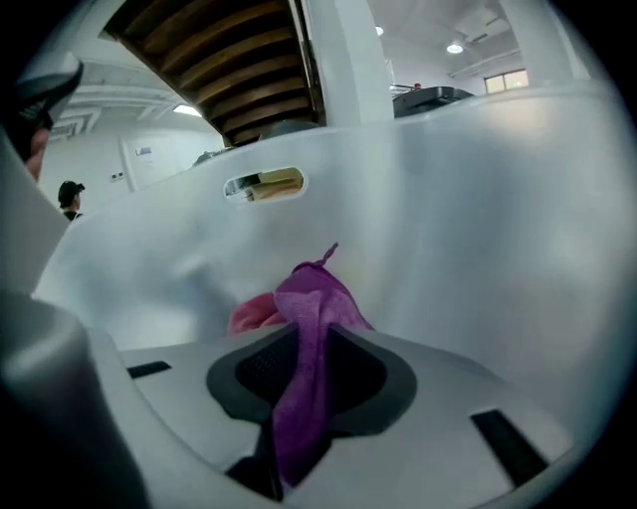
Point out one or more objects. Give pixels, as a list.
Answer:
- pink towel (249, 312)

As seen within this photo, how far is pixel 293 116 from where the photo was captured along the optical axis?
1544 millimetres

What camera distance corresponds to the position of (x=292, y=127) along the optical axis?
2.768ft

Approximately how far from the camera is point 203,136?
7.735ft

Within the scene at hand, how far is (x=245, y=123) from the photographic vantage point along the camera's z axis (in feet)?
4.733

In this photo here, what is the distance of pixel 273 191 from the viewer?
859mm

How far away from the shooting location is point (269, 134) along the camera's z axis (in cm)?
88.2

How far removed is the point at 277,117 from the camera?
60.81 inches
